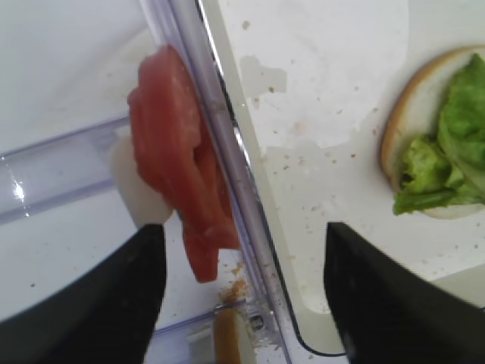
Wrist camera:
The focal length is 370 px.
> What's your best estimate of how long the tomato slice @ <176, 158> is in inches?
Approximately 3.7 in.
> The tomato slice @ <176, 158> — depth in inches?
Approximately 5.1 in.
